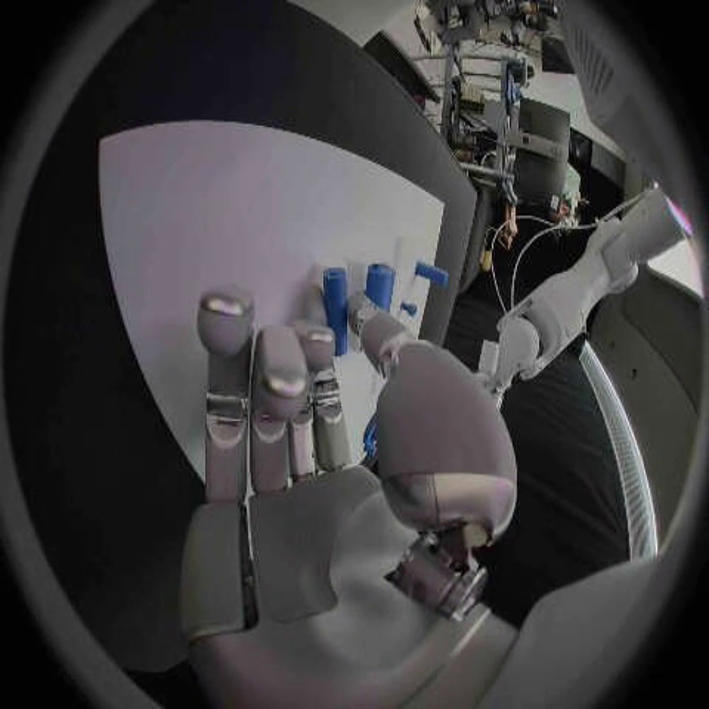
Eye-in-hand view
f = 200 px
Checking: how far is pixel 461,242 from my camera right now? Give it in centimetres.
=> 46.0 centimeters
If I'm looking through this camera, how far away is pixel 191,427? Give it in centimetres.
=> 9.3 centimeters
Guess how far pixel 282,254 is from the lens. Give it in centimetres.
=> 10.7 centimeters
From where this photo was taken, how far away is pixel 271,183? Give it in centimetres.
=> 8.5 centimeters
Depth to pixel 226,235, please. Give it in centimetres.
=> 7.9 centimeters
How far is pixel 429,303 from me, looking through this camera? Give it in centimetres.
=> 37.7 centimeters
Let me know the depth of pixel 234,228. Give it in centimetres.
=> 8.0 centimeters
